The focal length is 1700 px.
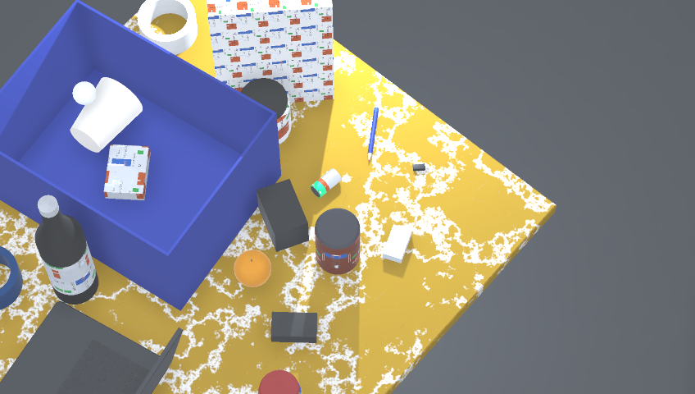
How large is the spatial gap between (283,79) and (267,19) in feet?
0.638

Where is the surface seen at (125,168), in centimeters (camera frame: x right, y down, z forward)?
(-37.8, -4.8, 289.5)

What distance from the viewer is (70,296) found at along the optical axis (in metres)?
2.786

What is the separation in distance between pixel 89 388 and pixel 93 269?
19.3 centimetres

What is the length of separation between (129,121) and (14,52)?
3.806 feet

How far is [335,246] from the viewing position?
2.742 metres

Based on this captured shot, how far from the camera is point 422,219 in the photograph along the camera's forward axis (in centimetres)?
288.5

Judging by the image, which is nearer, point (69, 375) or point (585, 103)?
point (69, 375)

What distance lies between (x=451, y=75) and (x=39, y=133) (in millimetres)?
1291

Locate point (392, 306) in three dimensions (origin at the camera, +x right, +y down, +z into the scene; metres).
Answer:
(0.075, 0.182, 2.814)

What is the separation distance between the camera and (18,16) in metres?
4.034

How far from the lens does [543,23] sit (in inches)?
158.51

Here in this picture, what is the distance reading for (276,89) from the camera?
288.0 cm

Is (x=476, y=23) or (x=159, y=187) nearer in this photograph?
(x=159, y=187)

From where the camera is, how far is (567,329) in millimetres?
3680

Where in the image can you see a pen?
(373, 132)

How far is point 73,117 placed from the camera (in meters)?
2.969

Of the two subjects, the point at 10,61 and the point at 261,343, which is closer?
the point at 261,343
